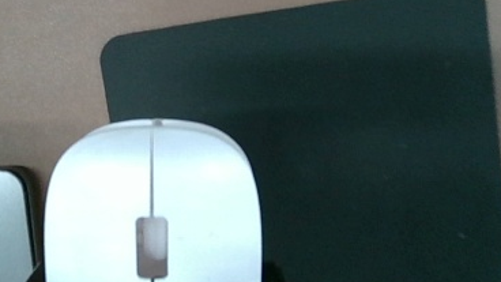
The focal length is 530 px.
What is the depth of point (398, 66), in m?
0.22
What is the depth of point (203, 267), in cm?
13.6
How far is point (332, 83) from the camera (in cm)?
22.6
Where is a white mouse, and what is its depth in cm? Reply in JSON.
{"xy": [154, 229], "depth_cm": 13.5}
